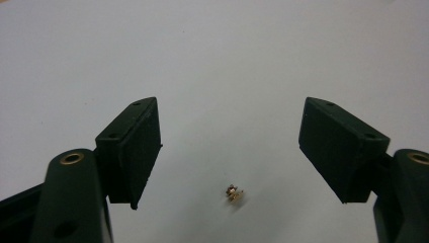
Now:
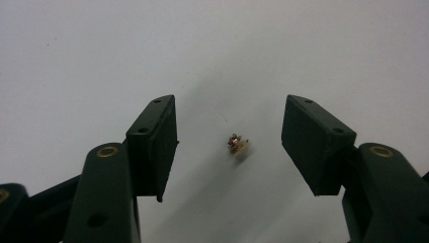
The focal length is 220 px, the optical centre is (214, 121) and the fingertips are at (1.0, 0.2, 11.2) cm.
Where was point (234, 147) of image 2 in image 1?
[231, 196]
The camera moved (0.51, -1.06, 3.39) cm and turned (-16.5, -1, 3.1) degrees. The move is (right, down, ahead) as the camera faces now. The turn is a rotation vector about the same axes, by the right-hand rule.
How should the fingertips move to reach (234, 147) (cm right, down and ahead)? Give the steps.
Match in image 1: (231, 196)
Lens distortion: small
With the camera's turn undone = (231, 196) rotated by (16.5, 1, -3.1) degrees = (236, 129)
Parallax in y = 129 − 147 = -18 px
Pixels from centre = 129 − 121 = 8 px
Depth = (focal length × move down − pixels from centre × move ahead) / parallax = (220 × (-1.06) − 8 × 3.39) / (-18) = (-233.2 − 27.12) / (-18) = -260.32 / (-18) = 14.5 cm
Right of the camera = (x − centre x) × depth / focal length = (234 − 214) × 14.5 / 220 = 1.3 cm
Down from the camera = (y − centre y) × depth / focal length = (147 − 121) × 14.5 / 220 = 1.7 cm
From the fingertips = (right, down, depth) − fingertips = (1.3, 1.7, 14.5) − (1.0, 0.2, 11.2) = (0.3, 1.5, 3.3) cm
If I closed now, would that point be between the fingertips? no
